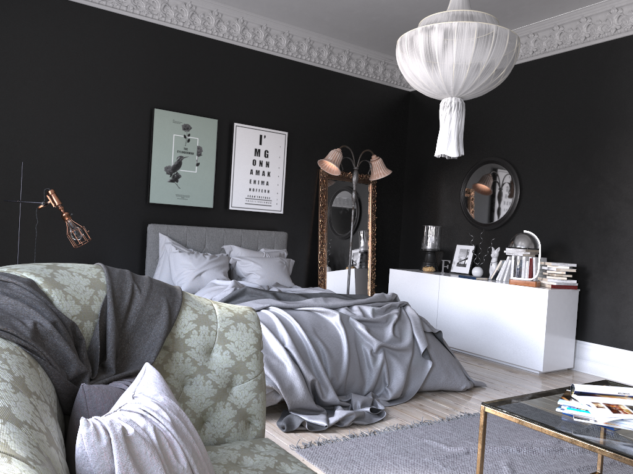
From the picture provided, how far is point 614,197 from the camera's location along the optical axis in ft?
18.6

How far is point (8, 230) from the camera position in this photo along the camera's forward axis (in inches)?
213

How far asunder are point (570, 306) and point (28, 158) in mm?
5745

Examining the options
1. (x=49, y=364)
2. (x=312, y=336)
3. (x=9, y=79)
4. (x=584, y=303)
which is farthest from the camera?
(x=584, y=303)

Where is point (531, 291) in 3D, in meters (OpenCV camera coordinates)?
(2.23, 0.45, 5.68)

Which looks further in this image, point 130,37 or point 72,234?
point 130,37

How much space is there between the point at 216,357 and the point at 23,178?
165 inches

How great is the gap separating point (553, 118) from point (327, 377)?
4.25 m

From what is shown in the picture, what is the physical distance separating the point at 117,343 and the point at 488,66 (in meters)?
2.64

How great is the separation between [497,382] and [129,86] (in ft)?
16.0

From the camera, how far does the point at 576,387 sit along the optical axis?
242 centimetres

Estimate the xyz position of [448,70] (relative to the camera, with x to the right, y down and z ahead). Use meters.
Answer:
(0.80, -1.08, 3.33)

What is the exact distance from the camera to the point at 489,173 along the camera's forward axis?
6.94m

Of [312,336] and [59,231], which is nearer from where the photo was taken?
[312,336]

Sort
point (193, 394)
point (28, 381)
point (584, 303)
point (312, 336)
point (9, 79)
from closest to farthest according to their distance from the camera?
point (28, 381), point (193, 394), point (312, 336), point (9, 79), point (584, 303)

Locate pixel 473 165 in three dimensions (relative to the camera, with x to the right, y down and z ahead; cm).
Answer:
(205, -108, 715)

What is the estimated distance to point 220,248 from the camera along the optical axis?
21.3 feet

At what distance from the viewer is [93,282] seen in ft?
6.49

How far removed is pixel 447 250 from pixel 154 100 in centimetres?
422

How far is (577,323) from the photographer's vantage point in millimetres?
5942

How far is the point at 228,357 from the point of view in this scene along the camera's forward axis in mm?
2289

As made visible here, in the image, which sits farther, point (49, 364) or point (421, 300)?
point (421, 300)

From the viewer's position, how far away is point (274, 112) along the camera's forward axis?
6.98 m
